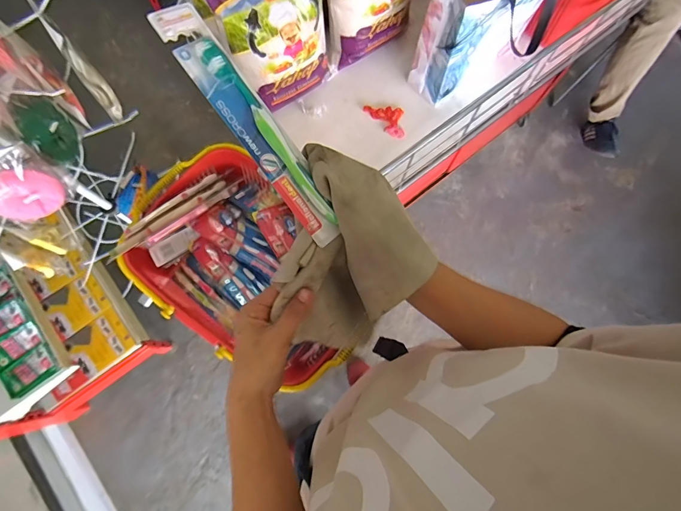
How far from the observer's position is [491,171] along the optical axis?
1640mm

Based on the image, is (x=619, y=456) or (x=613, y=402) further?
(x=613, y=402)

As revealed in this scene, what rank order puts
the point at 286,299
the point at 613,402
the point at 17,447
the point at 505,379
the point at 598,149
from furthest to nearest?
the point at 598,149
the point at 17,447
the point at 286,299
the point at 505,379
the point at 613,402

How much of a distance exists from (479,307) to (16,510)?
4.880 feet

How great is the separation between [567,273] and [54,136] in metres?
1.654

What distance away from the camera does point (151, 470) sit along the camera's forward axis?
4.211ft

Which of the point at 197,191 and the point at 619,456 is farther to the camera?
the point at 197,191

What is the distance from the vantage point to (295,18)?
781 mm

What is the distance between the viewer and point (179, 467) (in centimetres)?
129.6

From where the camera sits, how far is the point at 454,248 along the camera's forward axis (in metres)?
1.505

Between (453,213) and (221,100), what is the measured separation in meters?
1.325

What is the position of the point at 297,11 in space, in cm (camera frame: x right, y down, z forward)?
(-8.6, -49.4, 77.6)

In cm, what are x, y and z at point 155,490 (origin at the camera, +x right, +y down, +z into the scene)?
(-61.6, 78.1, 127.7)

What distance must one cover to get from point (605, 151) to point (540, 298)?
638 millimetres

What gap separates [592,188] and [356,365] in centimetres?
124.8

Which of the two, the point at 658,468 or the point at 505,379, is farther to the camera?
the point at 505,379

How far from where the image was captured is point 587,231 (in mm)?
1572

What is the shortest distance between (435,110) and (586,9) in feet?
1.365

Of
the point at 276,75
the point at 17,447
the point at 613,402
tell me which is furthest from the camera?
the point at 17,447

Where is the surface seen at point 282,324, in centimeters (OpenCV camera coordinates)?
(-5.5, 6.6, 36.5)

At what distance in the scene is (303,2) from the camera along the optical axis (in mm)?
771

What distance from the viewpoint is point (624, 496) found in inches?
7.28

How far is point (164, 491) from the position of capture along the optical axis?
127.0cm
